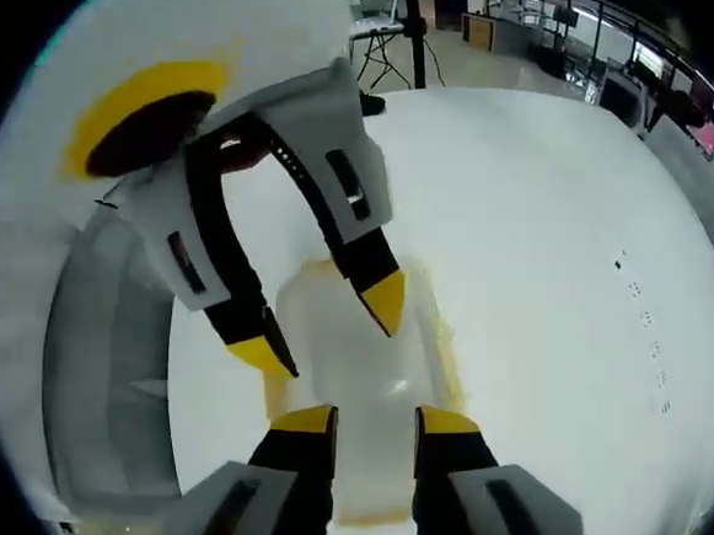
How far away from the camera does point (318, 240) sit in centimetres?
28.9

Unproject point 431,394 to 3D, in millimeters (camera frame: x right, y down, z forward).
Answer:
(61, 105, 190)

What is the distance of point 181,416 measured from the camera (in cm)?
20.8

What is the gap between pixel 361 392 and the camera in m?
0.201

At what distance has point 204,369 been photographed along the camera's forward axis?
0.767 feet

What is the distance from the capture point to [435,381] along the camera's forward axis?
19.5 centimetres

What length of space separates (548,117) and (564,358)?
511 mm

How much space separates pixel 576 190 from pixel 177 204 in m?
0.445

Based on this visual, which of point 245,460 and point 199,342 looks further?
point 199,342

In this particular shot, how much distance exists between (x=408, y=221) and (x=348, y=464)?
0.249m

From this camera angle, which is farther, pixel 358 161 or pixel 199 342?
pixel 199 342

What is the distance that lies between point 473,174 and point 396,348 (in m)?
0.248

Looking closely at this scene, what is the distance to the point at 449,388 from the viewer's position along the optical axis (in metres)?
0.190

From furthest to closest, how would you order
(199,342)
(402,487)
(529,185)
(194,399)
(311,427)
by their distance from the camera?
(529,185)
(199,342)
(194,399)
(402,487)
(311,427)

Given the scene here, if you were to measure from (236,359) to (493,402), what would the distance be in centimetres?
24.7

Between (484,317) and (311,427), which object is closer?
(311,427)

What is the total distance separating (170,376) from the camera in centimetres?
23.5

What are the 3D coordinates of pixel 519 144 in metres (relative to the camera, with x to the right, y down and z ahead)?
(0.263, -0.208, 0.331)

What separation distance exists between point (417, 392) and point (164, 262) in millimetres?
199

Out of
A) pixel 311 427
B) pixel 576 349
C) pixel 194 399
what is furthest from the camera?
pixel 194 399

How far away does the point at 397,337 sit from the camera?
0.722 feet

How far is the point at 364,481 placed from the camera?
0.161m

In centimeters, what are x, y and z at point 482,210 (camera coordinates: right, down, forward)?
(14.5, -6.8, 27.3)
